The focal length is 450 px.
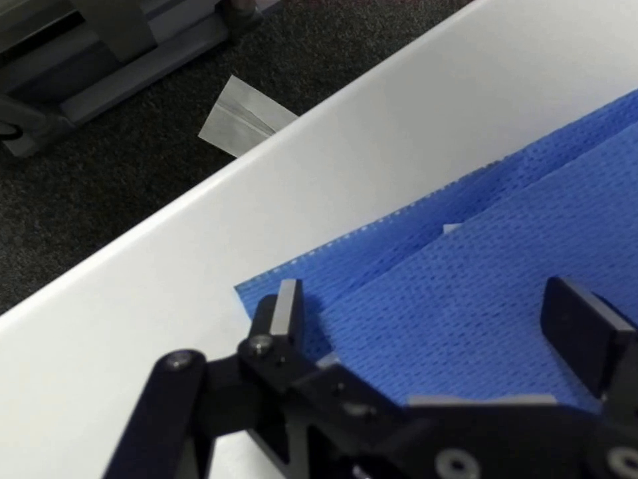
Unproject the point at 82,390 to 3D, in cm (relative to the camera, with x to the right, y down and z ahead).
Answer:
(-7.9, 5.0, 15.4)

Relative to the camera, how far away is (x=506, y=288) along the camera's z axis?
149 millimetres

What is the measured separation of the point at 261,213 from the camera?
16.0 centimetres

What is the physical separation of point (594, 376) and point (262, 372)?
0.093 m

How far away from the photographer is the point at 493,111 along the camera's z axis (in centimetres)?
17.3

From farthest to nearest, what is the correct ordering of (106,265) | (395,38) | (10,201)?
(395,38) > (10,201) > (106,265)

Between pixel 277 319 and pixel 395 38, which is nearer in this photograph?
pixel 277 319

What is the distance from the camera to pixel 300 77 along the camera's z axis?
104.9 cm

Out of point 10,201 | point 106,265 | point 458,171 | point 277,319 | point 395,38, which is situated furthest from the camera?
point 395,38

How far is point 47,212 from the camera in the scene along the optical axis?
98.0 cm

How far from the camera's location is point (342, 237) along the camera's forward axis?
163 mm

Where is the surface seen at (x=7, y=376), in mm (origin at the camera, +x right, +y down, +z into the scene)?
(-100, 44, 149)

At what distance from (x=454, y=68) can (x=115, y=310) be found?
5.83 inches

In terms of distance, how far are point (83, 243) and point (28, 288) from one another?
0.483 feet

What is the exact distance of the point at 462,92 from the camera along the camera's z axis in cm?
17.0

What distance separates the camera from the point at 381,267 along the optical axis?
164 millimetres

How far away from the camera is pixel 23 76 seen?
82.1 cm

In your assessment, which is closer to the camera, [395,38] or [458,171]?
[458,171]

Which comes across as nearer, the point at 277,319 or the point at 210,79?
the point at 277,319

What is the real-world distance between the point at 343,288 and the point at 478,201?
0.197 ft

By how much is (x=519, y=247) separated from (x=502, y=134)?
5.1 cm

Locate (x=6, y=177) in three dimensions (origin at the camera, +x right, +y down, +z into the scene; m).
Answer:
(-0.643, -0.129, 0.959)

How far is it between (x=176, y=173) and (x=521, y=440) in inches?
40.27
